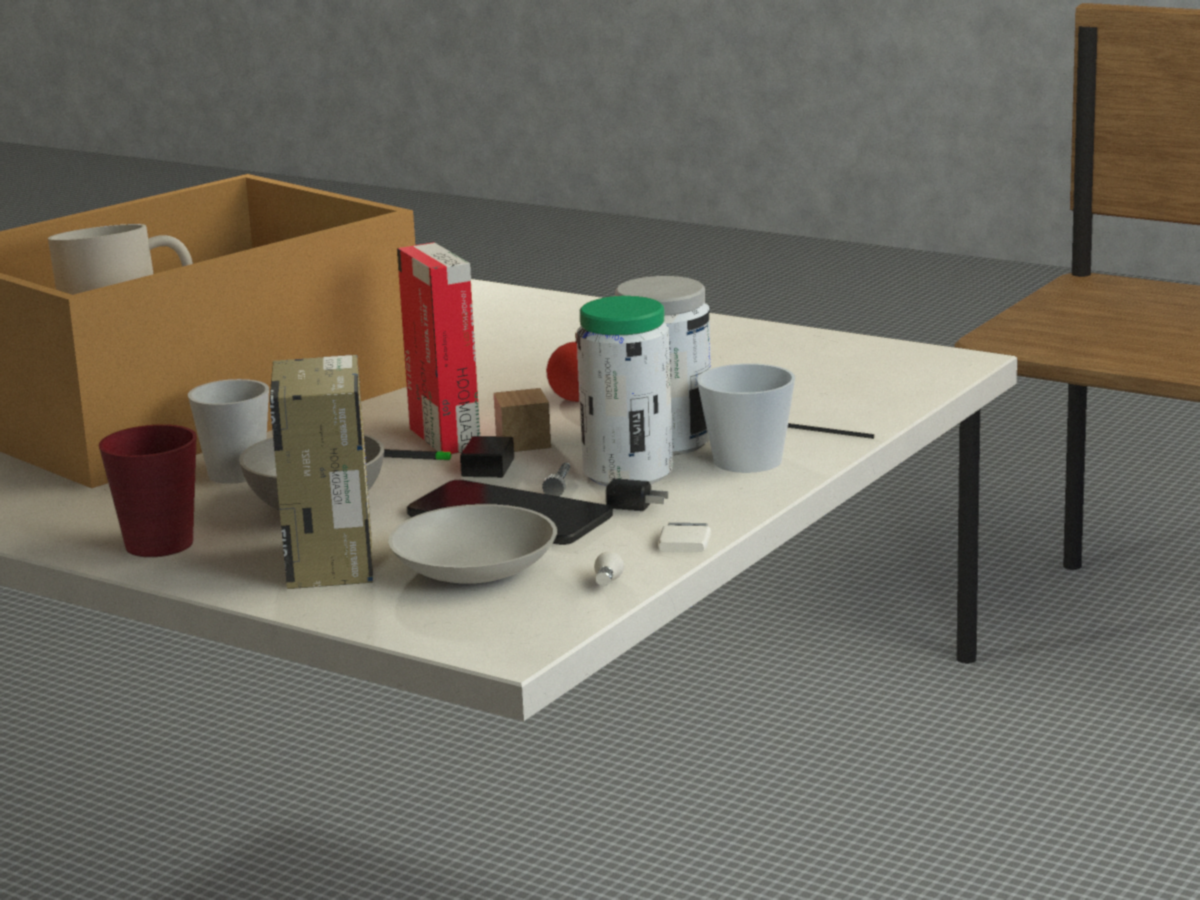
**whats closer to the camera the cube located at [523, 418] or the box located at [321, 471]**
The box, I think.

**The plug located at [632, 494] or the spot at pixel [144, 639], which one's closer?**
The plug located at [632, 494] is in front.

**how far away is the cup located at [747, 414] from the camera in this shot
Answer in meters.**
Around 1.97 m.

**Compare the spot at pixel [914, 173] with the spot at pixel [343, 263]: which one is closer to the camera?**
Looks like the spot at pixel [343, 263].

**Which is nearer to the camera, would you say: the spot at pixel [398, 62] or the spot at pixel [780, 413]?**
The spot at pixel [780, 413], by the look of it.

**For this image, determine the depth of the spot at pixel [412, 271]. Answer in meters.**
It's roughly 2.06 m from the lens.

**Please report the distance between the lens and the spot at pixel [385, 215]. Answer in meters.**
Depth: 2.20 m.

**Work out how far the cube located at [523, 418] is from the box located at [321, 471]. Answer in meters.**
Estimated: 0.33 m.

